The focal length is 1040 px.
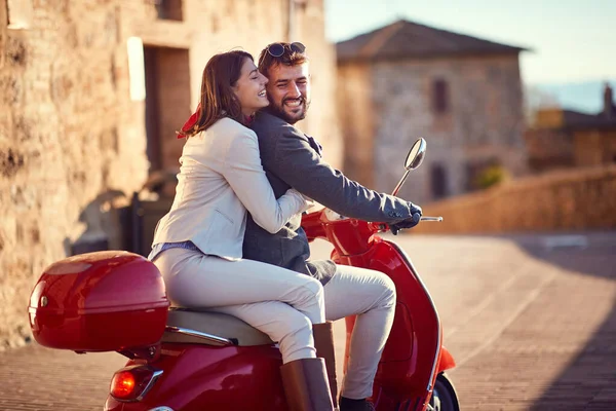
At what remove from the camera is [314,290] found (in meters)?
3.26

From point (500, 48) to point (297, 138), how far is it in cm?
3880

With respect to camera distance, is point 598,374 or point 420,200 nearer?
point 598,374

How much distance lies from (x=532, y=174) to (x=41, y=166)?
120 feet

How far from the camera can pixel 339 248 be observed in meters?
3.79

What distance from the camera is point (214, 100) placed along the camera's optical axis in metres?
3.33

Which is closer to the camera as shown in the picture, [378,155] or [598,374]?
[598,374]

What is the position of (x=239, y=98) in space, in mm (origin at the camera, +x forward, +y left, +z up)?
(3377, 221, 348)

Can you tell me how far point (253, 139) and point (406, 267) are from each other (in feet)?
2.85

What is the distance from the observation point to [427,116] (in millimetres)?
40062

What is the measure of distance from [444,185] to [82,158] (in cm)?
3333

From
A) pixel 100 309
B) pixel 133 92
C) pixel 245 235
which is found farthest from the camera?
pixel 133 92

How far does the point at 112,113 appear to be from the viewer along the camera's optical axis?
8258 millimetres

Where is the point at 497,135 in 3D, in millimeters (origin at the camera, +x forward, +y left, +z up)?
(40812, -7420, 2755)

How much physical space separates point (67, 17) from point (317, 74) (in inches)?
317

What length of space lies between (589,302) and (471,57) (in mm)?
33152

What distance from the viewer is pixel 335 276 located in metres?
3.53

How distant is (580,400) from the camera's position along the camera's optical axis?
496cm

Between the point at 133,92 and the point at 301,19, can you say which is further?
the point at 301,19

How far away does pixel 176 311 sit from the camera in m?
3.10

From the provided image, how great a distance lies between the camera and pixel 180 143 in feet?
32.8

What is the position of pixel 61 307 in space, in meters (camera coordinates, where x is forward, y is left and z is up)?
(2.86, 0.68, -0.28)

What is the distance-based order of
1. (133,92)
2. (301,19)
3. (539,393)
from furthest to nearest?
(301,19), (133,92), (539,393)
